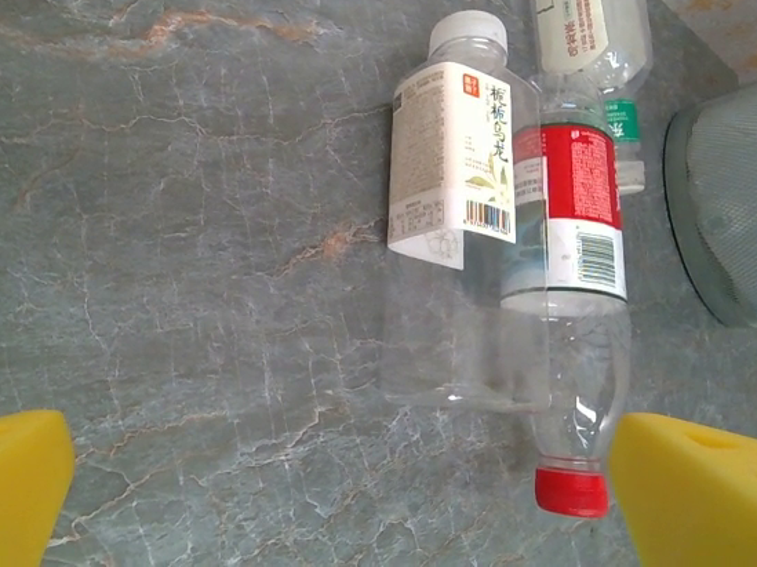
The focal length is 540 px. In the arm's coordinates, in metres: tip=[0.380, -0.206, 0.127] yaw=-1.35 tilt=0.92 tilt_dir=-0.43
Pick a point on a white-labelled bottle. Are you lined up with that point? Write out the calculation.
White-labelled bottle: at (457, 167)
Where the gripper would land if lowered straight down: (132, 406)
Gap right in the image ~ 0.112 m
Gap up in the image ~ 0.095 m
Image right, in the arm's axes = (cos(yaw), sin(yaw)) = (cos(-1.35), sin(-1.35)) = (0.219, -0.976)
Image up, in the arm's axes = (-sin(yaw), cos(yaw)) = (0.976, 0.219)
Move = gap right * image right + gap up * image up = 0.112 * (0.219, -0.976) + 0.095 * (0.976, 0.219) = (0.117, -0.089) m
Target = tip + move = (0.380, -0.206) + (0.117, -0.089) = (0.497, -0.295) m
Distance to move = sqrt(0.117**2 + (-0.089)**2) = 0.147 m
Lined up (within 0.02 m)? 0.147 >= 0.02, so no
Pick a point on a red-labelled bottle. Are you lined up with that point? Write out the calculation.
Red-labelled bottle: at (574, 222)
Where the gripper would land if lowered straight down: (132, 406)
Gap right in the image ~ 0.191 m
Gap up in the image ~ 0.081 m
Image right, in the arm's axes = (cos(yaw), sin(yaw)) = (cos(-1.35), sin(-1.35)) = (0.219, -0.976)
Image up, in the arm's axes = (-sin(yaw), cos(yaw)) = (0.976, 0.219)
Move = gap right * image right + gap up * image up = 0.191 * (0.219, -0.976) + 0.081 * (0.976, 0.219) = (0.121, -0.169) m
Target = tip + move = (0.380, -0.206) + (0.121, -0.169) = (0.501, -0.375) m
Distance to move = sqrt(0.121**2 + (-0.169)**2) = 0.208 m
Lined up (within 0.02 m)? 0.208 >= 0.02, so no
